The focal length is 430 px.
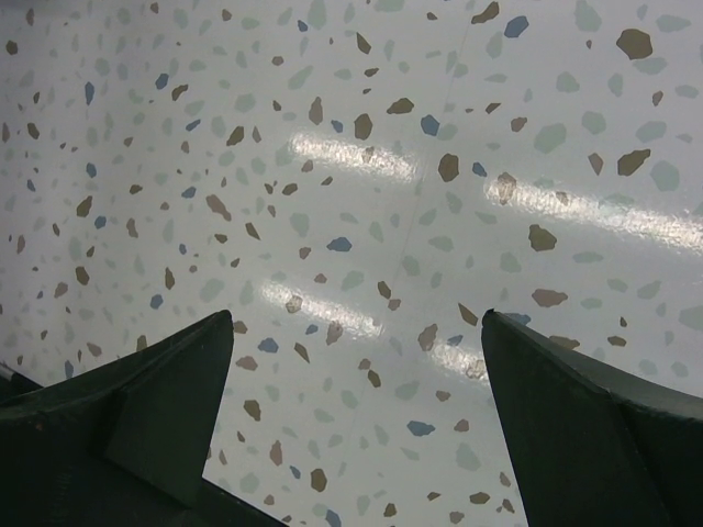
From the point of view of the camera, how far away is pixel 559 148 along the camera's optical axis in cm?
27.3

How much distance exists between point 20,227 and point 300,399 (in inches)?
14.12

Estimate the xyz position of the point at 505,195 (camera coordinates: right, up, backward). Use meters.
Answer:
(0.096, 0.049, -0.285)

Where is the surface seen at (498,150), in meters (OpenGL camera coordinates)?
(0.091, 0.079, -0.286)

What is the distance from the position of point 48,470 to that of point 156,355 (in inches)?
1.61

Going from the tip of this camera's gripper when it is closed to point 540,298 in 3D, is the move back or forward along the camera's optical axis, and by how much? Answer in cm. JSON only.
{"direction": "forward", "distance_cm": 13.1}

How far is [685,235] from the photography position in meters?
0.25

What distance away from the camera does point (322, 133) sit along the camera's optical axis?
0.33 meters

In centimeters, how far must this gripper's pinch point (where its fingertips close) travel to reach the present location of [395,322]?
16.8

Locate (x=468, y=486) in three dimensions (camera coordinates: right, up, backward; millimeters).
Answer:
(76, -152, -300)

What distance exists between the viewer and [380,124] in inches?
12.29

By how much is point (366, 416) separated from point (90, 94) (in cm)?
39.0

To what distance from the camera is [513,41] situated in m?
0.28

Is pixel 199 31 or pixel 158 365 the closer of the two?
pixel 158 365

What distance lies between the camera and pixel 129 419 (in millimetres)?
83

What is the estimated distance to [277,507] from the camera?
354 millimetres

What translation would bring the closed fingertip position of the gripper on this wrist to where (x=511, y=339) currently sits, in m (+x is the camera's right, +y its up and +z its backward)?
(0.044, -0.002, 0.029)

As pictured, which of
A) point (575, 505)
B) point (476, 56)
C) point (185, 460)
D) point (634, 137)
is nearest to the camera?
point (575, 505)

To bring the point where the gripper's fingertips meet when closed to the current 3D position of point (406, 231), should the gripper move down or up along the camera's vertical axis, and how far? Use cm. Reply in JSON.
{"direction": "up", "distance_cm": 4.6}

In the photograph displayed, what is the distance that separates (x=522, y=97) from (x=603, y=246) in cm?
10.9

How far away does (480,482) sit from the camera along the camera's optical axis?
0.976 ft

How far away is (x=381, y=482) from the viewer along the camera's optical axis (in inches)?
12.69

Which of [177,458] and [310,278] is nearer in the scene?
[177,458]

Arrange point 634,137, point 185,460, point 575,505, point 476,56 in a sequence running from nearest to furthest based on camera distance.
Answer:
point 575,505, point 185,460, point 634,137, point 476,56

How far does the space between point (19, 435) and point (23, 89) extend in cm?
52.9

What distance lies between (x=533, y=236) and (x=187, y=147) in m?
0.29

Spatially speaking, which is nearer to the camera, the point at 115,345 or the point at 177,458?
the point at 177,458
